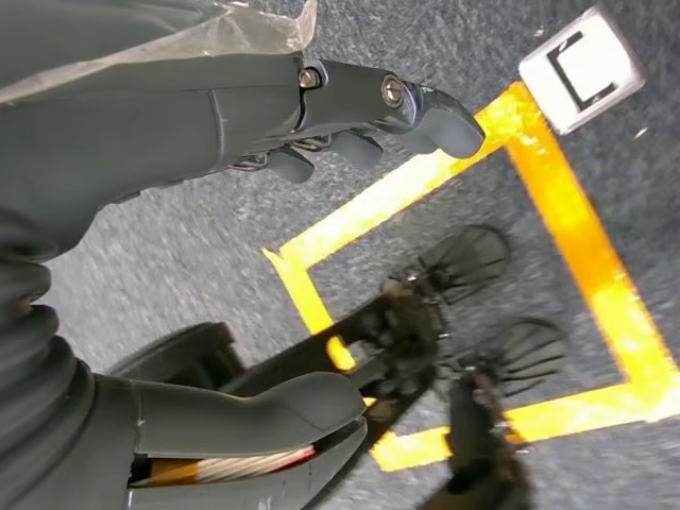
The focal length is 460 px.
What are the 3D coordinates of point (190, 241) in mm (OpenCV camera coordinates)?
(-356, -32, 1114)

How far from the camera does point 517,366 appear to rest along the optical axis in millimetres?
730

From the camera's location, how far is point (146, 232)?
1.198 meters

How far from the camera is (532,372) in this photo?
0.720m

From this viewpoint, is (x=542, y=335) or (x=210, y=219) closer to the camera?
(x=542, y=335)

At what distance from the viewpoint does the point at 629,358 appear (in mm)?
657

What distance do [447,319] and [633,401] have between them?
12.07 inches

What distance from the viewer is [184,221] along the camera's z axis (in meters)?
1.108

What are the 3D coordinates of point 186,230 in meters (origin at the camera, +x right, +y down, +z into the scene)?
(-0.366, -0.059, 1.113)

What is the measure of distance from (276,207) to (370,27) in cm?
38.3

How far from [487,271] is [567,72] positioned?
30.8 cm

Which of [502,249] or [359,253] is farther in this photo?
[359,253]

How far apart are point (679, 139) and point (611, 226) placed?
137 mm

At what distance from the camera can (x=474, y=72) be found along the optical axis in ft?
2.233

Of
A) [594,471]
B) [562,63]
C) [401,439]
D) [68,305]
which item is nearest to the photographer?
[562,63]

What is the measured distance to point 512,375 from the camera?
0.737m

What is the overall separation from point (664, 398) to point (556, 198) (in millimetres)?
338

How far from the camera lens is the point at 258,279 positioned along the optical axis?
40.25 inches

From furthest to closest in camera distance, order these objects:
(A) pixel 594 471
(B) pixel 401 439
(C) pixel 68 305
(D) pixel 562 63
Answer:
(C) pixel 68 305
(B) pixel 401 439
(A) pixel 594 471
(D) pixel 562 63

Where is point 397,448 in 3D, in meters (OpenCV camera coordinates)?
(0.119, 0.398, 0.929)

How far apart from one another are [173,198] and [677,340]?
1.033 m

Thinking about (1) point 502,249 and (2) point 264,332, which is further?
(2) point 264,332

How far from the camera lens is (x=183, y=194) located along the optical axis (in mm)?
1088
